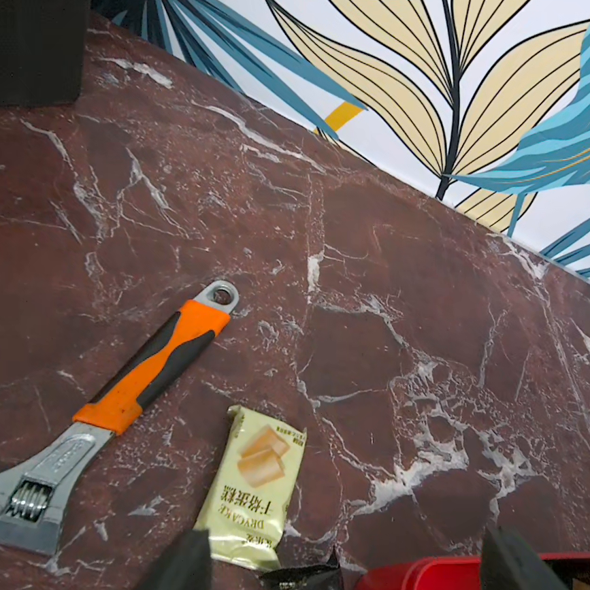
Would the cream packet at pixel (258, 488) make it through a 1 inch-wide passage? -> no
What is the true 3D distance from the orange-handled wrench at pixel (60, 453) to the cream packet at pixel (258, 488)? -> 4.0 inches
For this image, determine the depth of the cream packet at pixel (258, 488). -> 10.1 inches
Work out how far the orange-handled wrench at pixel (60, 453) is from the camera's viewpoint. -> 8.9 inches
